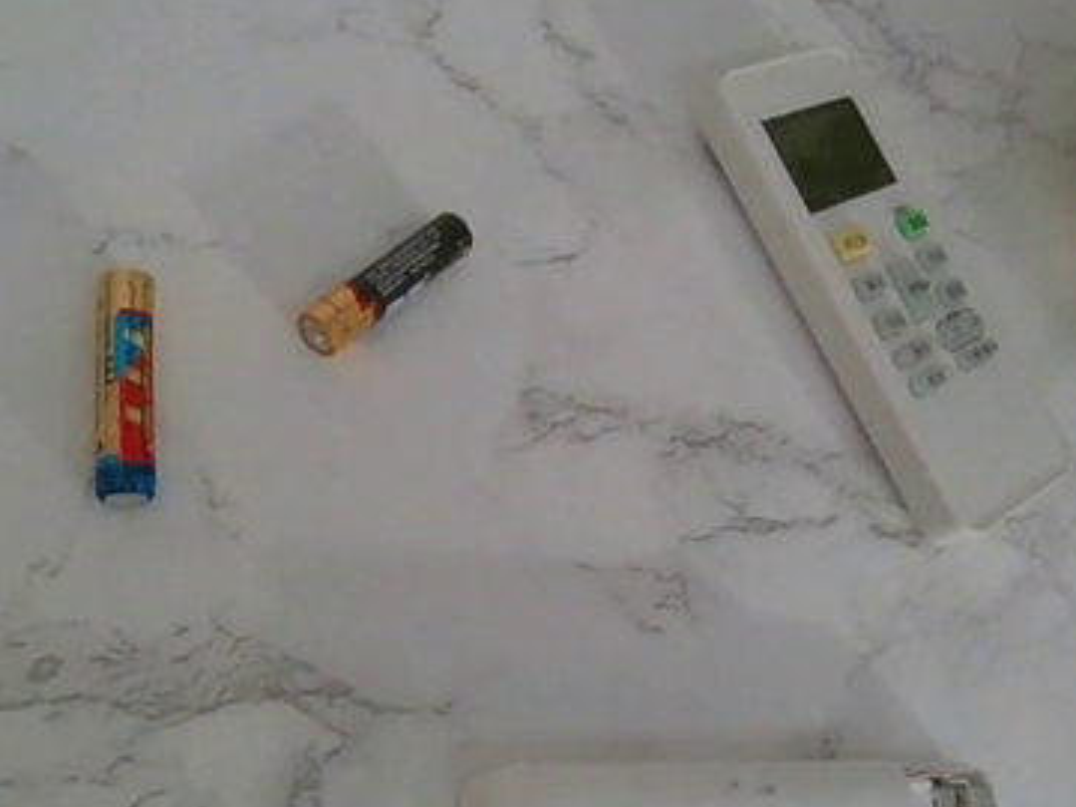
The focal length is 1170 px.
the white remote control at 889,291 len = 0.128 m
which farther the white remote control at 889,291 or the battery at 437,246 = The white remote control
